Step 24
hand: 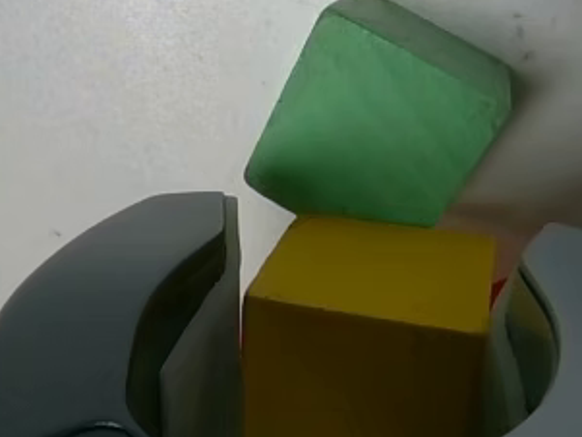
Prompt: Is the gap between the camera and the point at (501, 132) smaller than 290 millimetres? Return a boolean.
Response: True

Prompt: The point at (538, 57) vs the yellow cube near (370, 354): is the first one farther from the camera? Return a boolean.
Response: True

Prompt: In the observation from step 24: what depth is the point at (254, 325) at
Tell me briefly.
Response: Estimated at 121 millimetres.

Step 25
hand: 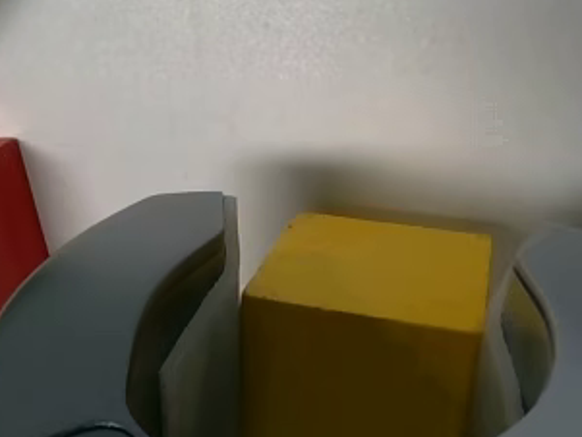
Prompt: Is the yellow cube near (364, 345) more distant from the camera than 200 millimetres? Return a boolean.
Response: False

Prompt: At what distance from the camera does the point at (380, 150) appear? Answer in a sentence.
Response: It's roughly 170 millimetres from the lens.

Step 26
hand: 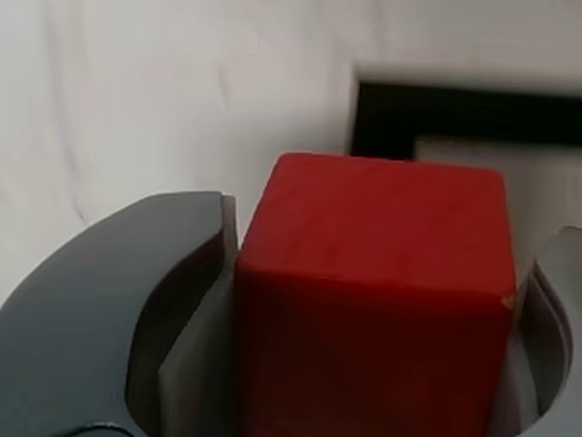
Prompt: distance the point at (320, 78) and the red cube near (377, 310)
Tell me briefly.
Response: Around 101 millimetres, point to point.

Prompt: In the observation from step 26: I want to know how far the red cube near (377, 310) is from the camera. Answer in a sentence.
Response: That's 107 millimetres.

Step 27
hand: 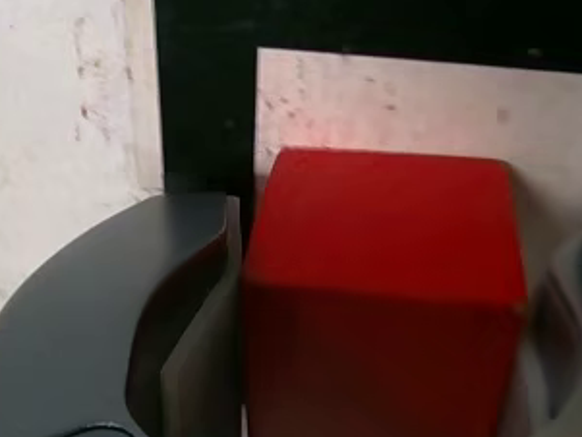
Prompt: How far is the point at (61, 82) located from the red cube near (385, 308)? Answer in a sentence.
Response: It comes to 73 millimetres.

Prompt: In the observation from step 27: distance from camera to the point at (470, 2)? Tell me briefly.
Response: Somewhere near 123 millimetres.

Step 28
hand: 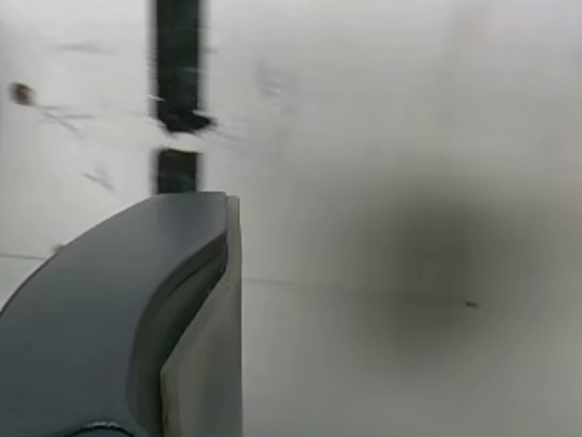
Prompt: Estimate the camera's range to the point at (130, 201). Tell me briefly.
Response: Roughly 312 millimetres.

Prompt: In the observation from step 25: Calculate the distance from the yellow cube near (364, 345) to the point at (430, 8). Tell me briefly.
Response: ~73 millimetres

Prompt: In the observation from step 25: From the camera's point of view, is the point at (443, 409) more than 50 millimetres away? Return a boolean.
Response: True

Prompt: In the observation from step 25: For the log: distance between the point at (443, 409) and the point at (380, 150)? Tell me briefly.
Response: Around 70 millimetres, point to point.

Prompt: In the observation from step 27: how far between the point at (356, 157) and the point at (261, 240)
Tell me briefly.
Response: Around 29 millimetres.

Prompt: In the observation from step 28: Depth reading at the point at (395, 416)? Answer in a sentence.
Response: It's roughly 350 millimetres from the lens.

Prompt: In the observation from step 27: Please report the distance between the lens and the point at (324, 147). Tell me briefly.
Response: 139 millimetres.

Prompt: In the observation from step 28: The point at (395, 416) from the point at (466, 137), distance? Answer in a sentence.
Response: The distance is about 133 millimetres.

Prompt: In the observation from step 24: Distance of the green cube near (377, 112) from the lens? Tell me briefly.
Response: Roughly 150 millimetres.

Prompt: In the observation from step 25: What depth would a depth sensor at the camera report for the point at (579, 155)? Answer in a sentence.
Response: It's roughly 162 millimetres from the lens.

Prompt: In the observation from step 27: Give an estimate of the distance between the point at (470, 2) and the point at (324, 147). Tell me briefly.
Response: Close to 34 millimetres.

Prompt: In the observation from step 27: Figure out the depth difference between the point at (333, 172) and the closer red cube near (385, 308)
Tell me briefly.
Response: Something like 24 millimetres.

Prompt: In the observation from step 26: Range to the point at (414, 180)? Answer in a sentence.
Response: The camera is 130 millimetres from the point at (414, 180).

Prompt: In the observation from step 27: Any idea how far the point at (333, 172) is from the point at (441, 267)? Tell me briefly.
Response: Somewhere around 29 millimetres.

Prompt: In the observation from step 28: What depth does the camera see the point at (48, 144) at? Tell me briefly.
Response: About 302 millimetres.

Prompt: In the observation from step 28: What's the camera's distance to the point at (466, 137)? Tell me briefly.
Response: Maybe 300 millimetres.

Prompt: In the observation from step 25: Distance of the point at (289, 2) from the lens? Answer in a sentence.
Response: It's 160 millimetres away.

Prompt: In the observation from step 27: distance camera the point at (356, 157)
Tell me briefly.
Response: Roughly 137 millimetres.

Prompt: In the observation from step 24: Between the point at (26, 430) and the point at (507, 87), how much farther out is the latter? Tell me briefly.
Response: 83 millimetres more distance.

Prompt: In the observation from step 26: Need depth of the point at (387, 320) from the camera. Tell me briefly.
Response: Estimated at 107 millimetres.

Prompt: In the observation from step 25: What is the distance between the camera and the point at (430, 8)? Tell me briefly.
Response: Maybe 155 millimetres.

